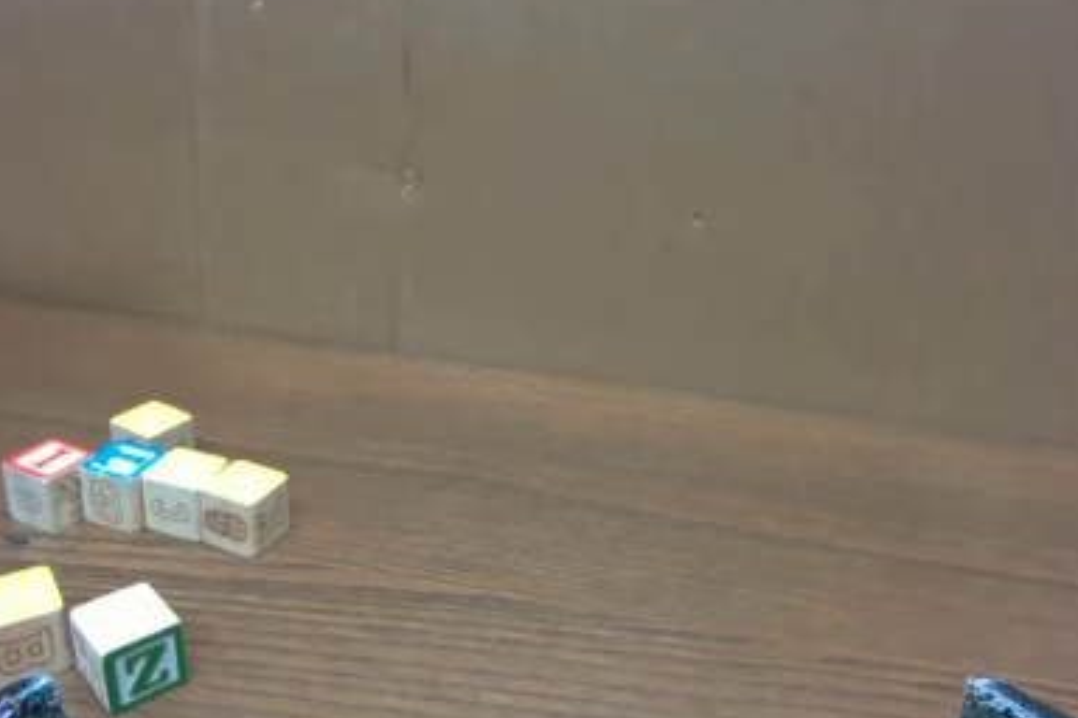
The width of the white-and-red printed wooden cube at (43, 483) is 34 mm.
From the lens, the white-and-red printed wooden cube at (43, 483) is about 415 mm away.
